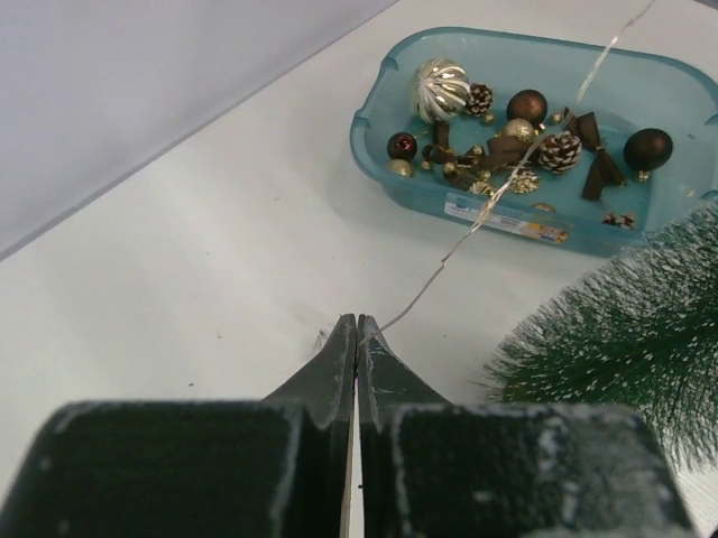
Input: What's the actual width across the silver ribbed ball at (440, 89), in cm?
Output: 7.1
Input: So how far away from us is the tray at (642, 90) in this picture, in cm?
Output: 50.2
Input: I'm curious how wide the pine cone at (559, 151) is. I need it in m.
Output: 0.045
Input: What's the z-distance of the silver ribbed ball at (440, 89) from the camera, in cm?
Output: 51.7
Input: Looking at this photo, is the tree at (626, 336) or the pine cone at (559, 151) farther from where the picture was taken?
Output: pine cone
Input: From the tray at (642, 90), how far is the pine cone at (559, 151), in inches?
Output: 5.0
